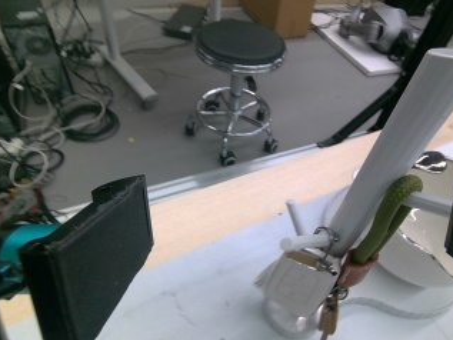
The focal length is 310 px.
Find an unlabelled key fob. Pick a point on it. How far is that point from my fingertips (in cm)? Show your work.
Where the fingertips would meet: pixel (295, 188), depth ≈ 11.2 cm
Unlabelled key fob: pixel (299, 285), depth ≈ 20.7 cm
Ahead = object depth − fingertip depth = 20.7 − 11.2 = 9.5 cm
Right of the fingertips ≈ 1.2 cm
Down from the fingertips ≈ 7.0 cm
Total distance = √(ahead² + right² + down²) = √(9.5² + 1.2² + 7.0²) = 11.9 cm
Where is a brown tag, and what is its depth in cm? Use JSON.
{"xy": [355, 272], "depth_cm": 18.5}
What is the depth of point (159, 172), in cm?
121.3
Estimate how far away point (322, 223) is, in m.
0.373
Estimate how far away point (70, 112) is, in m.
1.327
